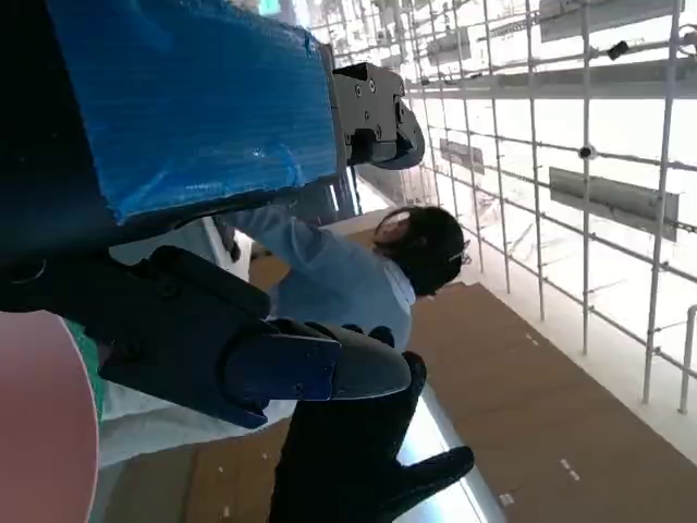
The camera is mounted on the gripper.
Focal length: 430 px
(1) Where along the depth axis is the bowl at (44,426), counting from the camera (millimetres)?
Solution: Approximately 304 millimetres.
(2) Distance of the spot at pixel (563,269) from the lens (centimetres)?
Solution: Its depth is about 346.0 centimetres.
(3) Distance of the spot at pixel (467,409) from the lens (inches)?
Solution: 100.2 inches, roughly.
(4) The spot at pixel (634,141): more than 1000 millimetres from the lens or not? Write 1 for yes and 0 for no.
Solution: 1
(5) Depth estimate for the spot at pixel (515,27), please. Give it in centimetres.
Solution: About 322.7 centimetres.
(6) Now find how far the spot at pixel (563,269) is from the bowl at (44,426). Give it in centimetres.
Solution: It comes to 372.6 centimetres.
